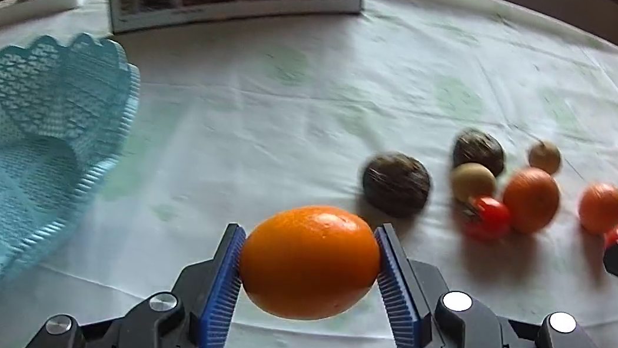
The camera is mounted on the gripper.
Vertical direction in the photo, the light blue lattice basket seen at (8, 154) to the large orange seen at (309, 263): down.
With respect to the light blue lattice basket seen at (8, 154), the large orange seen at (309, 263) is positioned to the right in the frame.
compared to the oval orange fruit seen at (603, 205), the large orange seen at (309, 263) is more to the left in this shot.
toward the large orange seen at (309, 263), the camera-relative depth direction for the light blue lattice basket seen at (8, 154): closer
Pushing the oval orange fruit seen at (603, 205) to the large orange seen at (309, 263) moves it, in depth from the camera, closer
